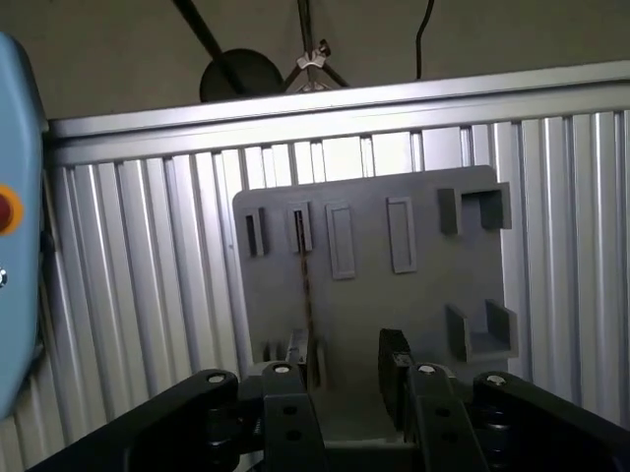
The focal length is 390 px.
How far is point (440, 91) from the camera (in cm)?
30.1
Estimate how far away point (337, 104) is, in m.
0.303
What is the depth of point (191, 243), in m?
0.316
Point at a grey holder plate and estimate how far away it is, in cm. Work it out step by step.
Position in the image: (404, 246)
Opposite edges: (249, 321), (502, 293)
Size in the image = sqrt((502 - 249)**2 + (321 - 293)**2) = 255 px
Actual size ~ 20.5 cm
Depth = focal length * actual size / size in the image = 390 * 20.5 / 255 = 31.4 cm
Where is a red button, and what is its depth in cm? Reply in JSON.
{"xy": [5, 206], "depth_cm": 26.8}
